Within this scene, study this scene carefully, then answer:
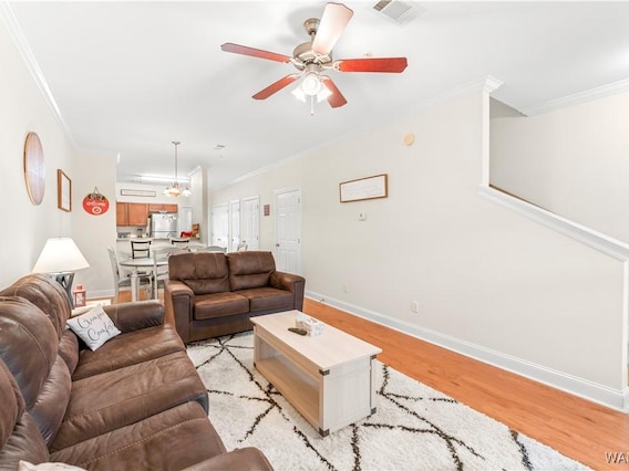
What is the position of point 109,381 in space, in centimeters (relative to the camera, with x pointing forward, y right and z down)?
(151, -110, 78)

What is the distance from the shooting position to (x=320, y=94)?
2194 mm

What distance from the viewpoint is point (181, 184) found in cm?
870

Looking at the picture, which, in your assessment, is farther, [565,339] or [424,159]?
[424,159]

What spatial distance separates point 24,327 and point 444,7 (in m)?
2.81

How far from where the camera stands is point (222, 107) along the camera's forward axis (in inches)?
131

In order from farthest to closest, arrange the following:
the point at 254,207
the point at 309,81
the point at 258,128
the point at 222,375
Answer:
the point at 254,207
the point at 258,128
the point at 222,375
the point at 309,81

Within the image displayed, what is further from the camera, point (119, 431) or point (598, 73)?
point (598, 73)

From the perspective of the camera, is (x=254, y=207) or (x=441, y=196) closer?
(x=441, y=196)

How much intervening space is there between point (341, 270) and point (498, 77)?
2.92 m

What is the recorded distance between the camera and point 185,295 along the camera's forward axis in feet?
9.56

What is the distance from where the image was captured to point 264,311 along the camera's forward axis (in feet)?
11.2

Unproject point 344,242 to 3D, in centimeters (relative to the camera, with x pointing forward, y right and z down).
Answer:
(442, 44, 11)

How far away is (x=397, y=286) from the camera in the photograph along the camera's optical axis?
12.0ft

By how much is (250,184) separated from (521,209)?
573 cm

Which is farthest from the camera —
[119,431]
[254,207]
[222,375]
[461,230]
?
[254,207]

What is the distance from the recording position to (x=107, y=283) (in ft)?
16.8

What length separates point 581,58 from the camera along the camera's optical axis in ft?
8.14

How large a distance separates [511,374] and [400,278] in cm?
138

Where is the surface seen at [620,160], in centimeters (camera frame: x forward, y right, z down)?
(293, 292, -72)

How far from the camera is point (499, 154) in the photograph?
370 centimetres

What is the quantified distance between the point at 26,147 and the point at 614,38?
15.0ft

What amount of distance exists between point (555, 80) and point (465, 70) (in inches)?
37.0
